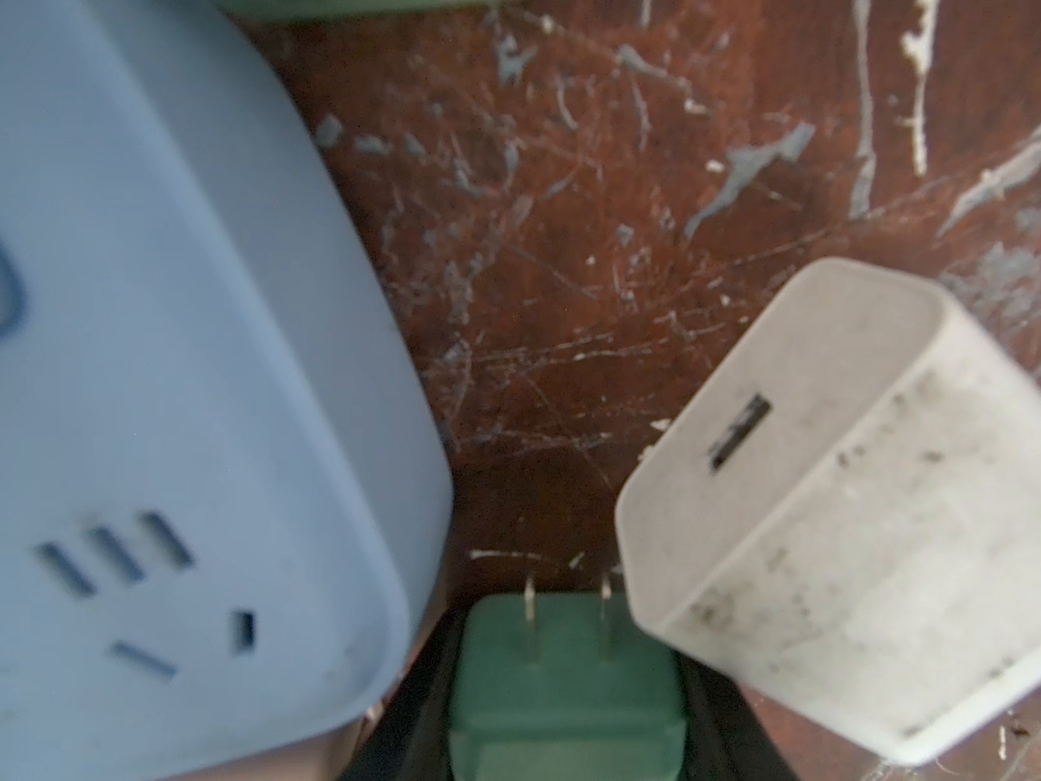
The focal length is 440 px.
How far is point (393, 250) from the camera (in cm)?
6.8
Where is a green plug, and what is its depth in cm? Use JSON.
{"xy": [566, 703], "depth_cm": 7.5}
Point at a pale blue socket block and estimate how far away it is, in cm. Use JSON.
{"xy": [159, 339], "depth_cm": 4.1}
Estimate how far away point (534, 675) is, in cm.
7.8
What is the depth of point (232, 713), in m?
0.060
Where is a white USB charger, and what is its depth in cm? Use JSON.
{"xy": [904, 528], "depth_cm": 5.2}
